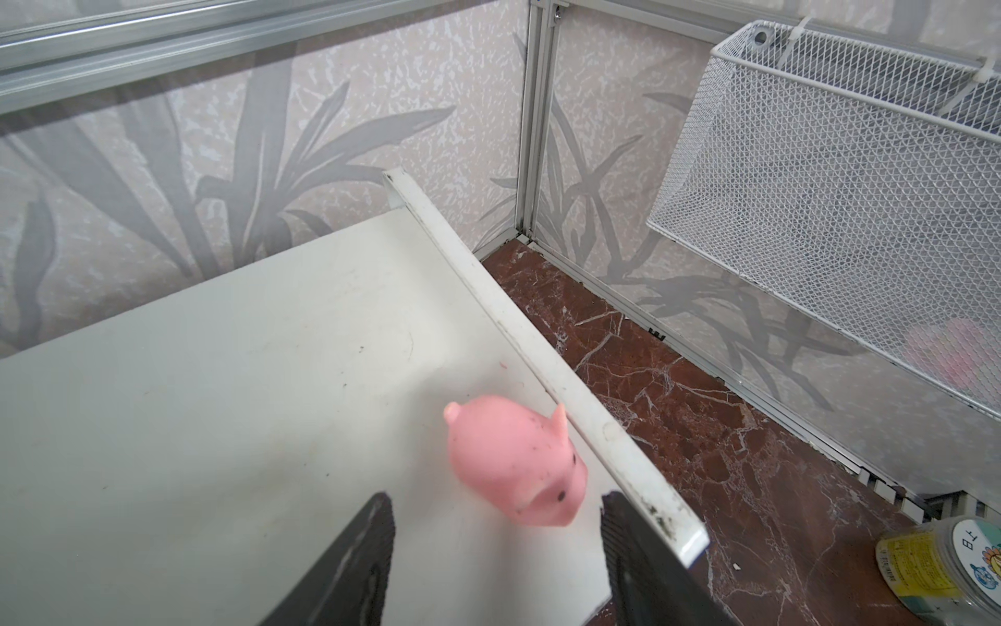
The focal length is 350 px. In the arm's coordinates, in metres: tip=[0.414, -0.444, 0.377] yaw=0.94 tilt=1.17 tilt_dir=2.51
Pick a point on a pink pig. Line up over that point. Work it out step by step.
Pink pig: pixel (509, 460)
Going straight down, the gripper lands at: (494, 534)
Error right in the picture ≈ 0.003 m
Error up in the picture ≈ 0.012 m
Picture right, in the arm's axes = (cos(yaw), sin(yaw)) = (cos(0.94), sin(0.94)) = (0.590, 0.808)
Picture up, in the arm's axes = (-sin(yaw), cos(yaw)) = (-0.808, 0.590)
Move = error right × picture right + error up × picture up = 0.003 × (0.590, 0.808) + 0.012 × (-0.808, 0.590) = (-0.008, 0.010) m
New position = tip + move = (0.414, -0.444) + (-0.008, 0.010) = (0.406, -0.434) m
Length of the move = √((-0.008)² + 0.010²) = 0.013 m
Lined up to begin with (within 0.02 m)? 0.013 < 0.02, so yes
